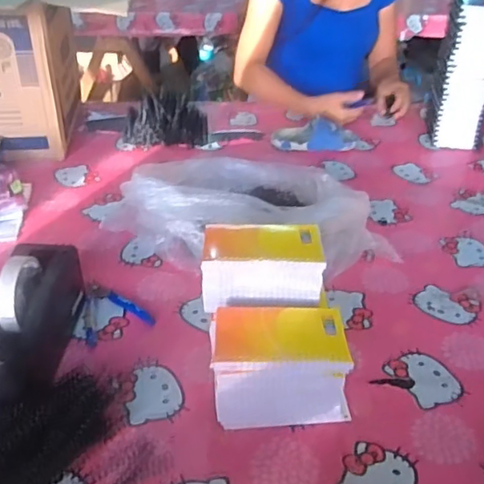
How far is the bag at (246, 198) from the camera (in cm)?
86.1
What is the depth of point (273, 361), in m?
0.552
